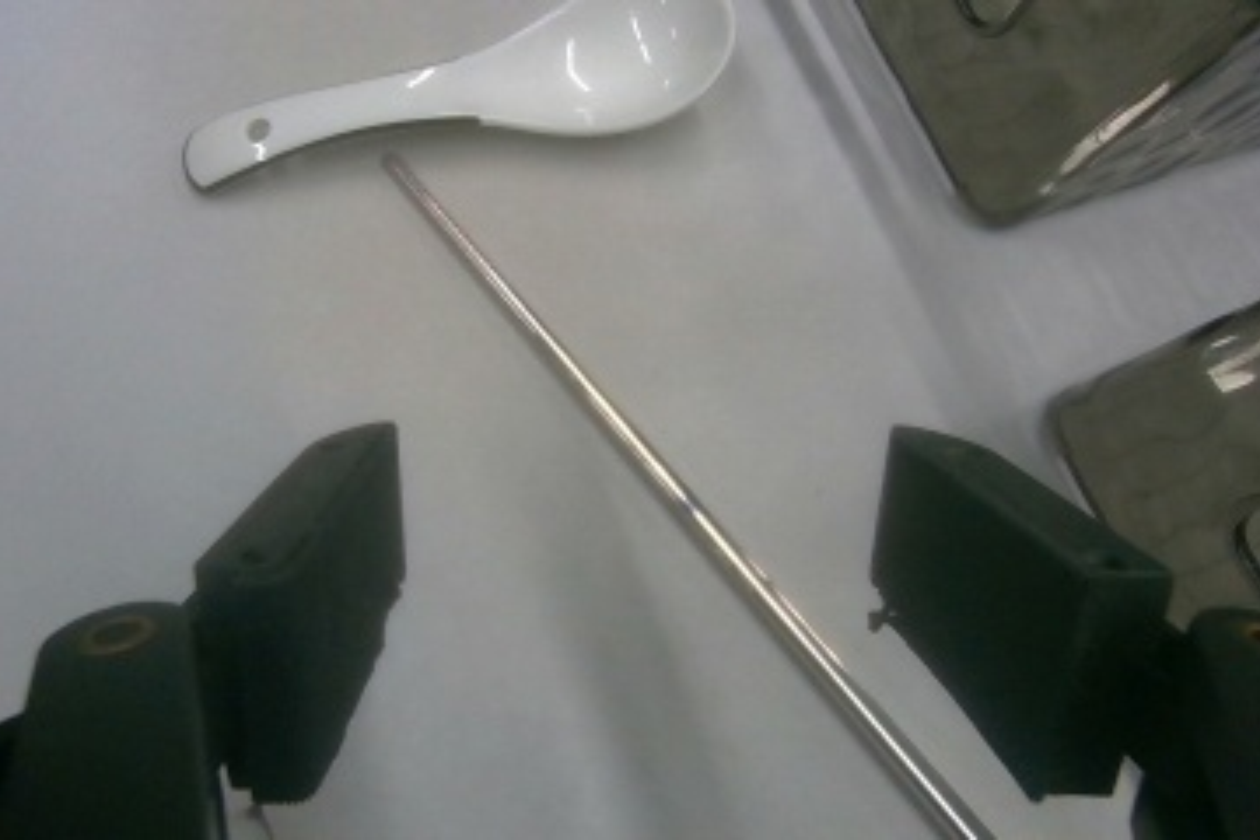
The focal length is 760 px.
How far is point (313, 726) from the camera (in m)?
0.071
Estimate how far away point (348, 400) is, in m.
0.171
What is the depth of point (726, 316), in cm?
18.6
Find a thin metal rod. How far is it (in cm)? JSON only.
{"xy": [932, 796], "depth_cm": 15.9}
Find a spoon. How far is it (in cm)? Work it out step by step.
Location: (603, 68)
Opposite edges: (220, 116), (734, 48)
Size in the image = √((734 − 220)² + (116 − 48)²) = 518 px
Actual size ≈ 12.2 cm
Depth = focal length × actual size / size in the image = 760 × 12.2 / 518 = 17.9 cm
